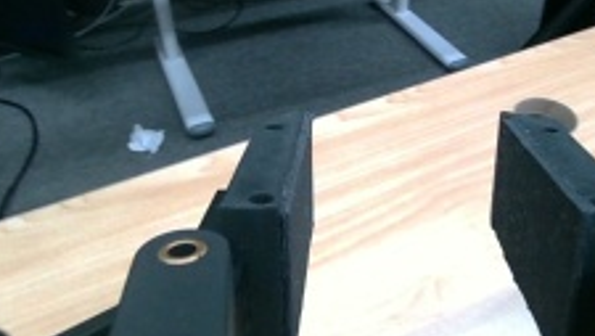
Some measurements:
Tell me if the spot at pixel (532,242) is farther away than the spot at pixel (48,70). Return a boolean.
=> False
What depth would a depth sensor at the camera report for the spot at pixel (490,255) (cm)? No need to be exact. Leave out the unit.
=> 34
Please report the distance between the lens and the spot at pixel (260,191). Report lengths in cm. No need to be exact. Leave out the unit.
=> 8
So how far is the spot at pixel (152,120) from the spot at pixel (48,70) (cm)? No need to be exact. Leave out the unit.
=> 43
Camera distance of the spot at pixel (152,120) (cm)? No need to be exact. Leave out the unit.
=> 150
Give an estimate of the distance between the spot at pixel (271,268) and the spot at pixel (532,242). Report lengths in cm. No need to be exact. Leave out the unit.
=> 4
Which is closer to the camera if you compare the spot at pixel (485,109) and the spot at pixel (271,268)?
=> spot at pixel (271,268)
